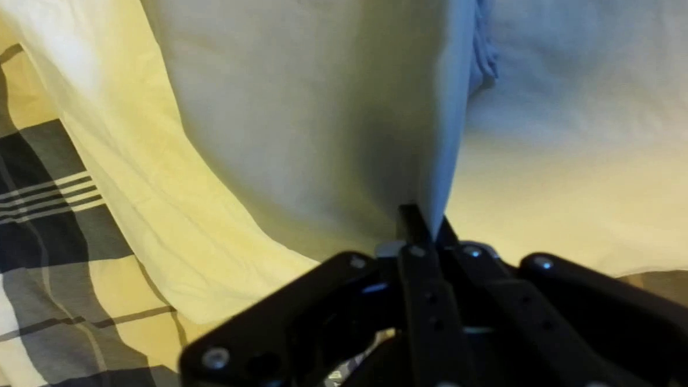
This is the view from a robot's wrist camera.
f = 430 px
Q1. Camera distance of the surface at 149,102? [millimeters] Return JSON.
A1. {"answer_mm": 325}

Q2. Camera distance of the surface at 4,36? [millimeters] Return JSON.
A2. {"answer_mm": 436}

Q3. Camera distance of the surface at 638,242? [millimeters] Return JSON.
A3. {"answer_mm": 254}

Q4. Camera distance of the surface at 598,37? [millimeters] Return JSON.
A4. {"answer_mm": 215}

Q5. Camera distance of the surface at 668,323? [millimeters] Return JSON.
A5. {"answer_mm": 96}

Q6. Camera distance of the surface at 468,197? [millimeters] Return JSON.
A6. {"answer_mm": 275}

